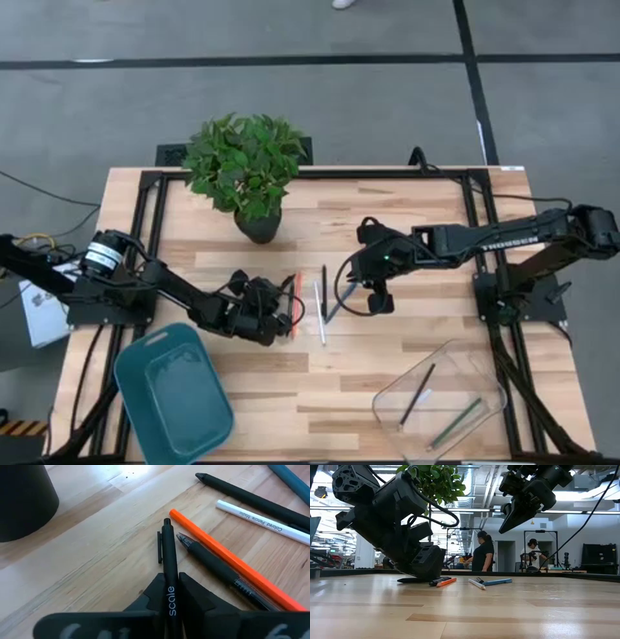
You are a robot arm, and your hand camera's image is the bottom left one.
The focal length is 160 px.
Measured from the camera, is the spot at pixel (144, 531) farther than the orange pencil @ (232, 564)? Yes
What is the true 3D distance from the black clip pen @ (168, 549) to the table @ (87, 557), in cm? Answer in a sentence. A string stretched from the black clip pen @ (168, 549) to the table @ (87, 557) would measure 6.7 centimetres.
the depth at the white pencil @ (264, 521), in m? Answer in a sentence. Relative to the camera, the white pencil @ (264, 521) sits at a depth of 0.125 metres.
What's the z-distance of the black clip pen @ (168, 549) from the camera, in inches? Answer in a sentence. The distance between the lens and the black clip pen @ (168, 549) is 4.4 inches.
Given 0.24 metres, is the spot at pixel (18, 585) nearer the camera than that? Yes
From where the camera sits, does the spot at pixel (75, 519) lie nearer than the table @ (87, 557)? No
